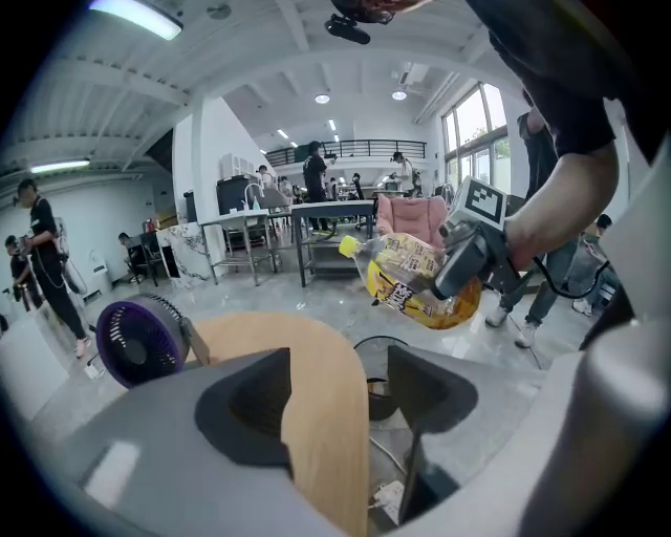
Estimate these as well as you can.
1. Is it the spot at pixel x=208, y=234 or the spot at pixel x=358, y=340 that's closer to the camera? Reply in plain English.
The spot at pixel x=358, y=340, I think.
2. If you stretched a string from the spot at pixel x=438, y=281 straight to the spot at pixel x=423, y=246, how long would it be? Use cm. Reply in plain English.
They're about 5.2 centimeters apart.
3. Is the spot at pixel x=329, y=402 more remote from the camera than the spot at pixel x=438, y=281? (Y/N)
Y
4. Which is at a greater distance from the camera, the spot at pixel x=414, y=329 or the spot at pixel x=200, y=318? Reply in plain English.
The spot at pixel x=200, y=318, by depth.
